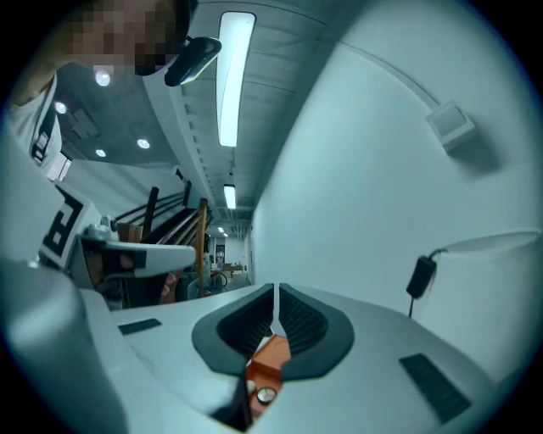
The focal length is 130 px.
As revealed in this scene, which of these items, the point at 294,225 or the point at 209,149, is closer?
the point at 294,225

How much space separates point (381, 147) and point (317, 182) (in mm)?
363

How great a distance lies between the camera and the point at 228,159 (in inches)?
75.77

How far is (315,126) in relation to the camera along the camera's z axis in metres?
0.647

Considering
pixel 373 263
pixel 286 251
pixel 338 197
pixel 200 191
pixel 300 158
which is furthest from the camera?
pixel 200 191

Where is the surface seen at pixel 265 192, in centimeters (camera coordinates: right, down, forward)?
(-14.9, -44.9, 205.1)

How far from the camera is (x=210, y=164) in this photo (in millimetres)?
1999

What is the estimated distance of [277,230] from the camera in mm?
1324

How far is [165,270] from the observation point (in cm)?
10.5

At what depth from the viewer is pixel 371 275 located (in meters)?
0.320

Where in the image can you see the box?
[271, 355]

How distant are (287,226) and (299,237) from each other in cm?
24.5

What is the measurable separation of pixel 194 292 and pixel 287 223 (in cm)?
217.2

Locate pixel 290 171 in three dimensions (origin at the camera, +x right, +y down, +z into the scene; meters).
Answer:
(0.134, -0.402, 1.012)

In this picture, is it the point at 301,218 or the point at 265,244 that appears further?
the point at 265,244

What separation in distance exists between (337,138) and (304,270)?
72.0cm

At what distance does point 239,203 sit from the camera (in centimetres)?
333.4

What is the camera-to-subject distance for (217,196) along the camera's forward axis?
311.7 cm
